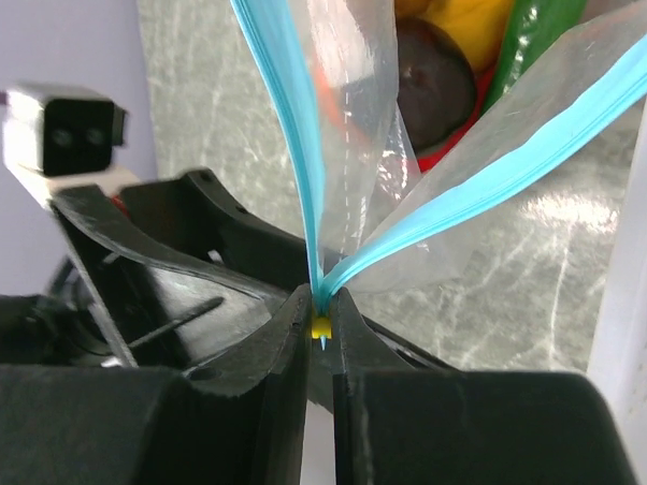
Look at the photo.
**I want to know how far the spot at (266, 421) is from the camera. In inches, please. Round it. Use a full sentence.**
The depth of the spot at (266, 421) is 3 inches.

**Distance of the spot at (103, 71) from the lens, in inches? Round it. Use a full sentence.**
The range from the camera to the spot at (103, 71) is 23 inches.

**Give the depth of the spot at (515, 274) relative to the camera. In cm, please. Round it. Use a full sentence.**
The range from the camera to the spot at (515, 274) is 28 centimeters.

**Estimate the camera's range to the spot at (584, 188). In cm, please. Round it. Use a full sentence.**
From the viewpoint of this photo, the spot at (584, 188) is 24 centimeters away.

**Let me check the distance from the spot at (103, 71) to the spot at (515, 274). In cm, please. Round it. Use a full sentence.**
Measured point to point, the spot at (103, 71) and the spot at (515, 274) are 59 centimeters apart.

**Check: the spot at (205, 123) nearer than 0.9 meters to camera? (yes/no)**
Yes

